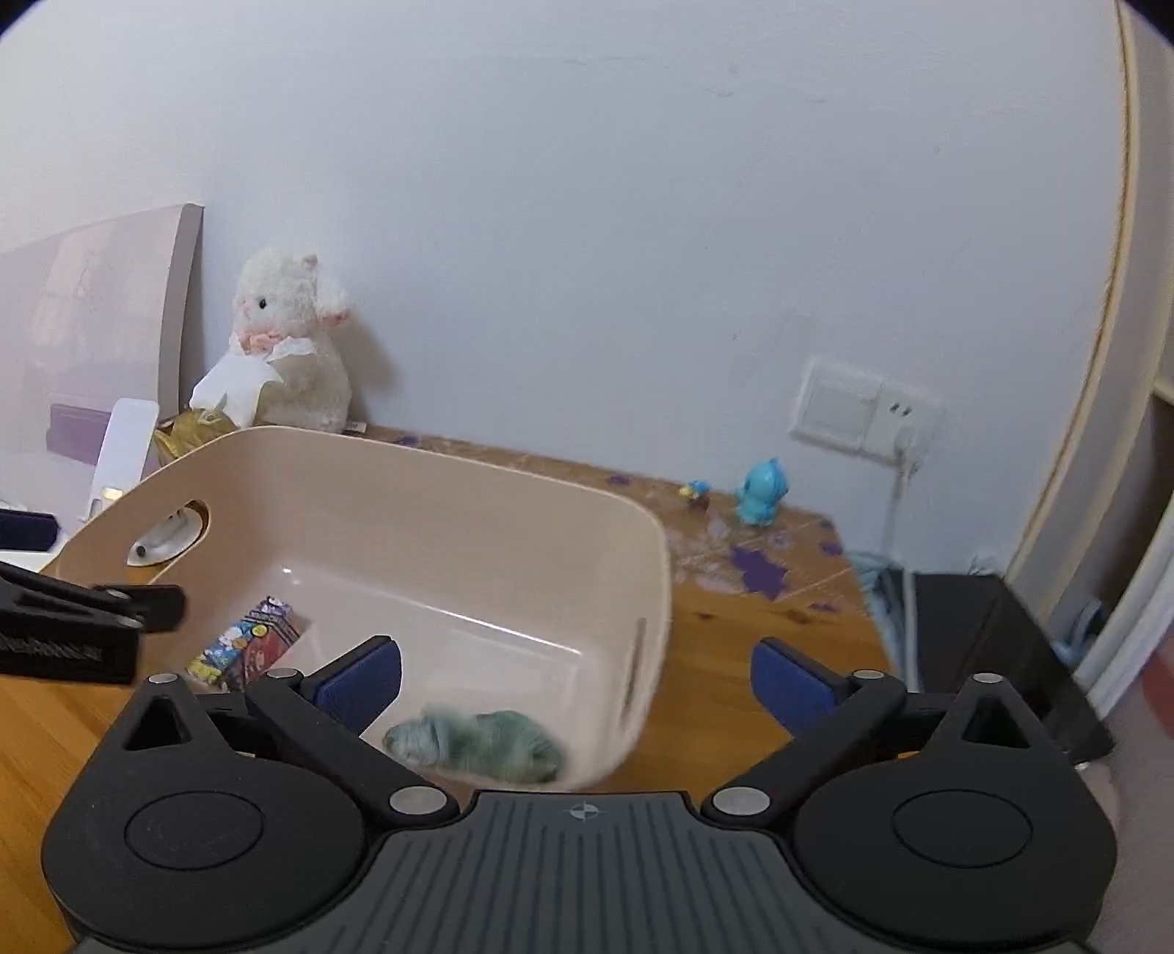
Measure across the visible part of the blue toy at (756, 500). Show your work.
Actual size ≈ 7.6 cm
Edge pixels: (745, 524), (777, 460)
Apparent size = sqrt((777 - 745)^2 + (524 - 460)^2) = 72 px
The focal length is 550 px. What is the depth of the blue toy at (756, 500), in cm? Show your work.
Distance from the camera = focal length * actual size / apparent size = 550 * 7.6 / 72 = 58.1 cm
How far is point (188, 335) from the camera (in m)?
0.617
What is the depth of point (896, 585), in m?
0.562
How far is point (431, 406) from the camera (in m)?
0.626
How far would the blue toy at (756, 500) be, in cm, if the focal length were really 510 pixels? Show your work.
Distance from the camera = focal length * actual size / apparent size = 510 * 7.6 / 72 = 53.8 cm
